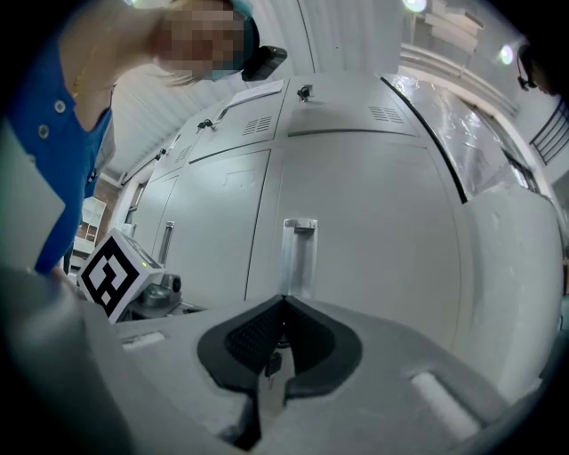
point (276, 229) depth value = 7.0 in
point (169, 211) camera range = 10.6 in
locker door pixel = (373, 231)
